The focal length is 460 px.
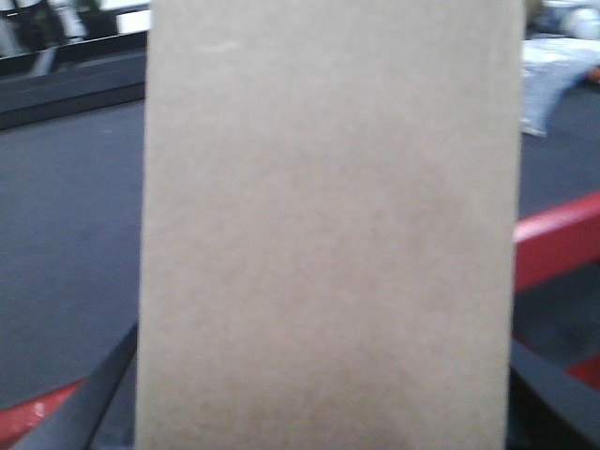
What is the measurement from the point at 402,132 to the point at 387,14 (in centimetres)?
1.8

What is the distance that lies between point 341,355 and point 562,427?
31 millimetres

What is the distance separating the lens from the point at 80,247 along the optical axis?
62.5 cm

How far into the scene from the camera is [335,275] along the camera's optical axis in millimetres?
71

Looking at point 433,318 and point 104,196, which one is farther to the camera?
point 104,196

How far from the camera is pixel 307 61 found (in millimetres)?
70

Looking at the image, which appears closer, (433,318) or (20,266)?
(433,318)

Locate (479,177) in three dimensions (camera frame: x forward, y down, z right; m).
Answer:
(0.070, -0.005, 0.027)

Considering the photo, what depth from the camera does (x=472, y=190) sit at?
0.070 meters

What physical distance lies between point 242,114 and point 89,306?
514mm

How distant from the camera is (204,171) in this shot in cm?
7.0

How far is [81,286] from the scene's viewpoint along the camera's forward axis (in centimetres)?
54.9

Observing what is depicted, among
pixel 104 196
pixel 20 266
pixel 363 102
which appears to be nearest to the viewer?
pixel 363 102

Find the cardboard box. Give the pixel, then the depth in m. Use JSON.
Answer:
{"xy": [327, 216], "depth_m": 0.070}

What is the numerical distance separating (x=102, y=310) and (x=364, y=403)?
495 millimetres

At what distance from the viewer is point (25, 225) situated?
0.692 meters

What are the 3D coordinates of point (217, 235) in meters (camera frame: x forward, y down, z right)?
(0.071, 0.004, -0.013)

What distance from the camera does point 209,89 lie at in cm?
7.0
